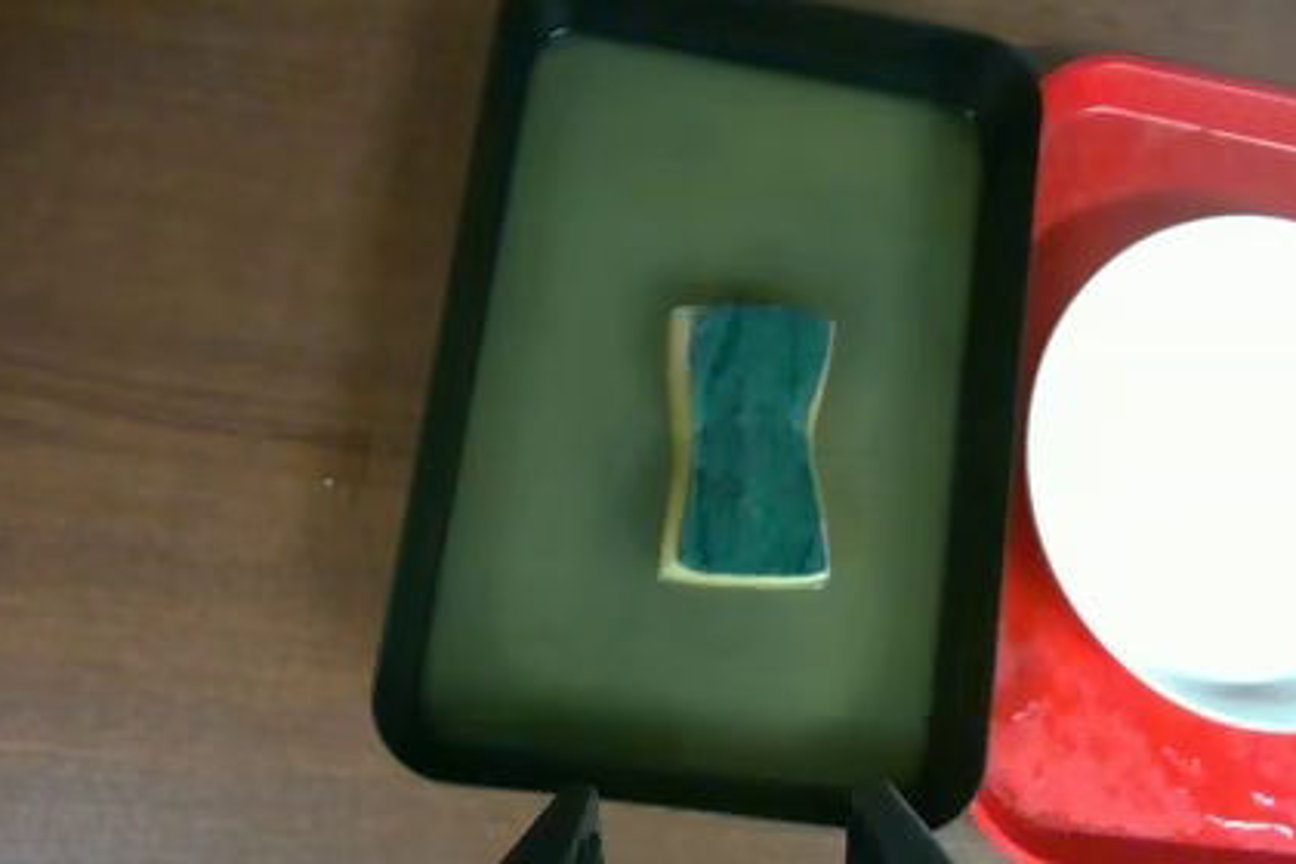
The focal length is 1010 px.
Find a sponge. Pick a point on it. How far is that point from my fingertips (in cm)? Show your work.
Where the fingertips would meet: pixel (724, 838), depth: about 9.5 cm
Sponge: pixel (748, 347), depth: about 33.0 cm
Ahead = object depth - fingertip depth = 33.0 - 9.5 = 23.5 cm
Right of the fingertips: about 0.6 cm
Down from the fingertips: about -7.9 cm
Total distance = sqrt(ahead^2 + right^2 + down^2) = sqrt(23.5^2 + 0.6^2 + (-7.9)^2) = 24.8 cm
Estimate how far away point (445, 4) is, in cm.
36.8
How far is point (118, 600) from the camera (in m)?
0.32
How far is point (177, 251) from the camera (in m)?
0.34
